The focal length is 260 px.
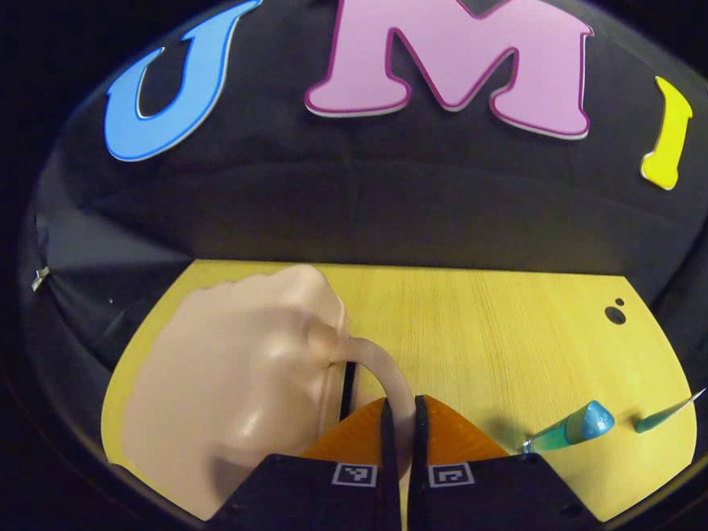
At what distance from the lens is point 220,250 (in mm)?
520

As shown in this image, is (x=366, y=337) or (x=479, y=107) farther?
(x=366, y=337)

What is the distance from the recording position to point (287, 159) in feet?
1.026

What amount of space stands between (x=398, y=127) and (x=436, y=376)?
379 mm

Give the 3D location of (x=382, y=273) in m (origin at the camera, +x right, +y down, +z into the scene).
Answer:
(0.056, 0.017, 0.509)

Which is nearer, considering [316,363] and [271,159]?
[316,363]

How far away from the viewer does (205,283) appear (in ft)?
1.782

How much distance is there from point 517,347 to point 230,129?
56.0 cm

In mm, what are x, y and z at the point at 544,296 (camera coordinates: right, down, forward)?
(370, 67, 403)

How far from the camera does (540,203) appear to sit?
0.312 meters

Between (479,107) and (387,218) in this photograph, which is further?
(387,218)

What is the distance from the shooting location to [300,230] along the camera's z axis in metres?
0.434

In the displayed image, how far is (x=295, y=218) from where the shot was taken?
40.9cm

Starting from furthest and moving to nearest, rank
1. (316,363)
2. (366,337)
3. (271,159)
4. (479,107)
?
(366,337)
(271,159)
(479,107)
(316,363)

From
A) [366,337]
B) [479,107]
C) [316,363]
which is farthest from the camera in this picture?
[366,337]

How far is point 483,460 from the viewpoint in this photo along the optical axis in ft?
0.179

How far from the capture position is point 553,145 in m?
0.234

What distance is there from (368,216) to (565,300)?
1.399 ft

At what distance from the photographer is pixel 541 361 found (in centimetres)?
30.0

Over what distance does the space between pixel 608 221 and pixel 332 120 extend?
49.1cm

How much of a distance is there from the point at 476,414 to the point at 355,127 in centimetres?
44.0

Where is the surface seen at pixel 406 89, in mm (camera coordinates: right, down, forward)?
(45, -225, 223)

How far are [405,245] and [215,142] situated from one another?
363mm
